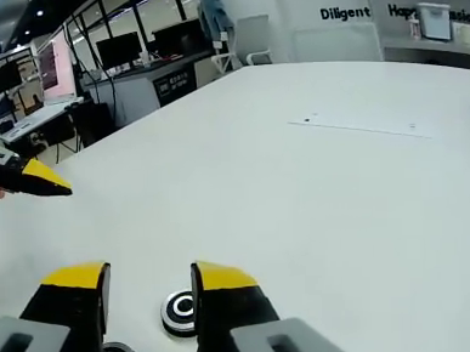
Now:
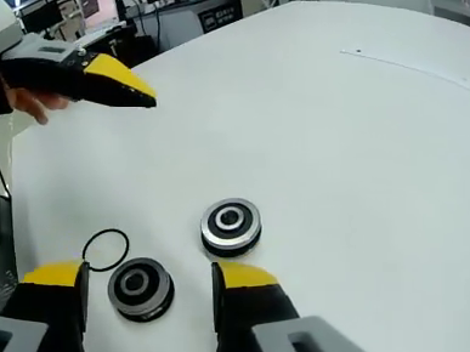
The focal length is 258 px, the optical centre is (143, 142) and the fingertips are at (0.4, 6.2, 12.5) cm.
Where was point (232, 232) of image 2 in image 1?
[188, 317]
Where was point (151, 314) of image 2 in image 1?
out of view
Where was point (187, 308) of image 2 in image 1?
out of view
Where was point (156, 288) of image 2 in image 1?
out of view
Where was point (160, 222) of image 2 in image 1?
[126, 308]
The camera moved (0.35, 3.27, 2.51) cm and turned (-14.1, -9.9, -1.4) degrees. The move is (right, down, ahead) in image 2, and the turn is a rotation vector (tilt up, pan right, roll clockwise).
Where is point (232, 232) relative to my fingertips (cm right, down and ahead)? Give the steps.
Match in image 1: (188, 317)
Lens distortion: too large to triangulate
Estimated depth ≈ 15.1 cm
Right of the camera ≈ 5.7 cm
Down from the camera ≈ 5.7 cm
From the fingertips = (right, down, depth) - fingertips = (5.7, 5.7, 15.1) - (0.4, 6.2, 12.5) = (5.3, -0.5, 2.6) cm
Between the fingers? no
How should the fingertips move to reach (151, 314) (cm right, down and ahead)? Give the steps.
Match in image 1: out of view, so can't triangulate
Estimated depth ≈ 13.2 cm
Right of the camera ≈ 0.5 cm
Down from the camera ≈ 10.5 cm
From the fingertips = (right, down, depth) - fingertips = (0.5, 10.5, 13.2) - (0.4, 6.2, 12.5) = (0.1, 4.3, 0.7) cm
Between the fingers? no
